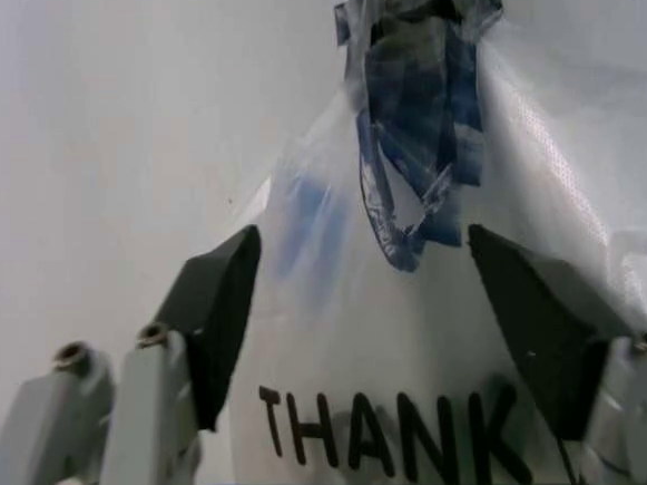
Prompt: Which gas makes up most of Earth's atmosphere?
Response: Nitrogen

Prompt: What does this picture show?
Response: A gripper's two dark fingers are open over a whitish, translucent plastic bag with black lettering, with crumpled blue plastic near the top.

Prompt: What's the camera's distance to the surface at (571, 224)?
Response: Estimated at 10.2 centimetres.

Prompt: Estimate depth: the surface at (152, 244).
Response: The depth is 26.7 centimetres.

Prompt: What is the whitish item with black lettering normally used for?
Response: Carrying shopping or other items

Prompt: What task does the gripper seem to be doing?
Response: It seems to be handling a plastic bag or the blue plastic on it.

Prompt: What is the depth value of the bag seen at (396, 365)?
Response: 15.9 centimetres from the camera.

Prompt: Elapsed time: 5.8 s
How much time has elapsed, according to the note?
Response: 5.8 s

